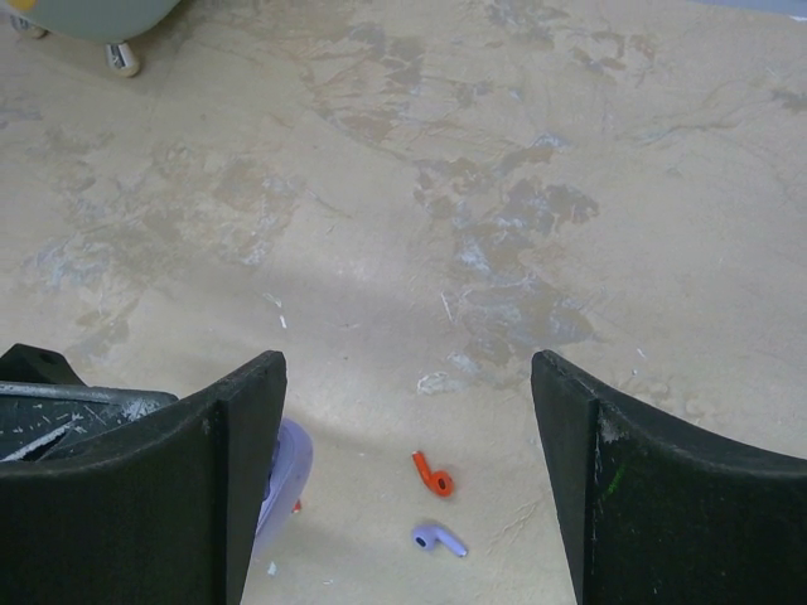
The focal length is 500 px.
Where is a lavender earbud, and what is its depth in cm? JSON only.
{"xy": [426, 536], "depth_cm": 28.7}
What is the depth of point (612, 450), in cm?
9.1
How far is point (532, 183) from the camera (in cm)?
34.4
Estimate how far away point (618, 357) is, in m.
0.304
